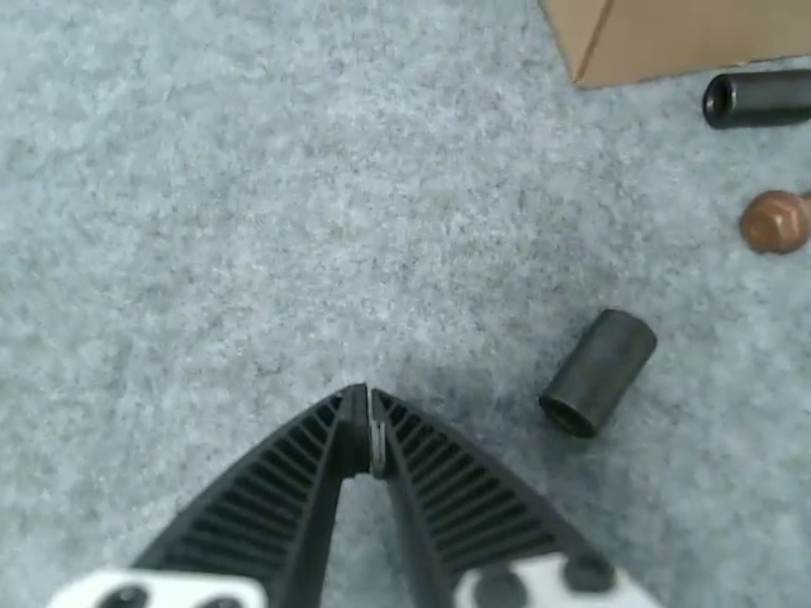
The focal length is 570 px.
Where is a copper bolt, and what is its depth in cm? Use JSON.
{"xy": [776, 222], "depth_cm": 17.6}
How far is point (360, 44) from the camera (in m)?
0.217
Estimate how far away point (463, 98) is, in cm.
20.9
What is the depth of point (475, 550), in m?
0.079
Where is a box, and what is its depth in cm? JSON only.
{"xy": [615, 41], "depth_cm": 19.4}
